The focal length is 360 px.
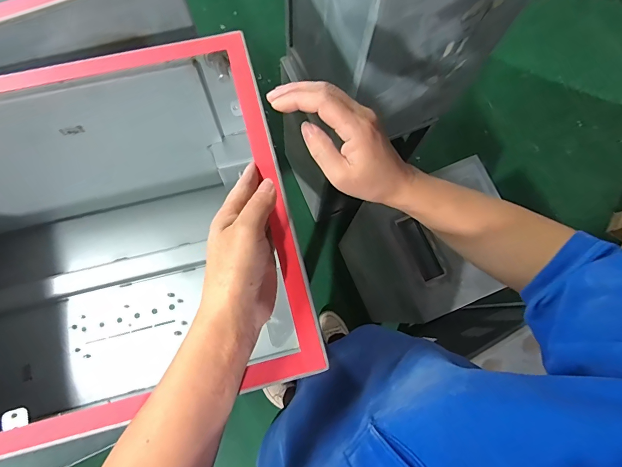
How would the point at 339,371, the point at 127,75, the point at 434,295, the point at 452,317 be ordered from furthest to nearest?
the point at 452,317 > the point at 434,295 > the point at 339,371 > the point at 127,75

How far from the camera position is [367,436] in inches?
9.44

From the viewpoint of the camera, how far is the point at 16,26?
1.098 feet

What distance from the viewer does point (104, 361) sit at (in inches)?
21.03

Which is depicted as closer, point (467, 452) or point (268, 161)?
point (467, 452)

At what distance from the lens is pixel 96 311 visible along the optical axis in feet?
1.810

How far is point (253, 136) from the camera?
0.305 meters

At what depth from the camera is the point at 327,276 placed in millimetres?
1279

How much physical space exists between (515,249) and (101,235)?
0.597 metres

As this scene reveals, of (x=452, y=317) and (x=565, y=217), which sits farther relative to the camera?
(x=565, y=217)

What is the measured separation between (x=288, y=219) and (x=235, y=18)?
1600mm

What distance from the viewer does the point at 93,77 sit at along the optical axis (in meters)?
0.331

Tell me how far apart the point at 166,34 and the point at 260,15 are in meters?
1.350

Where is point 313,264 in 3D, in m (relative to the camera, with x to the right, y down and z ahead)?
(0.006, 0.111, 1.266)

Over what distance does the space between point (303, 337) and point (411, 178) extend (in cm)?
16.5

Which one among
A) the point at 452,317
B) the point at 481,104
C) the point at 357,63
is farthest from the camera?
the point at 481,104

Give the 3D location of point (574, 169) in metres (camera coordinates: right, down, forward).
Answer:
(1.042, -0.251, 1.467)

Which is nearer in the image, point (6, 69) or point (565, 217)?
point (6, 69)

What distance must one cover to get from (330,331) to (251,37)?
1274mm

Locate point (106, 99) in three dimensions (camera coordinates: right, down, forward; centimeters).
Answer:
(-20.7, -13.4, 35.8)

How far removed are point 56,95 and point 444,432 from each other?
42.3 centimetres

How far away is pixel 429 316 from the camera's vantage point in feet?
2.640

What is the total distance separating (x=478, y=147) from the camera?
1.508 metres
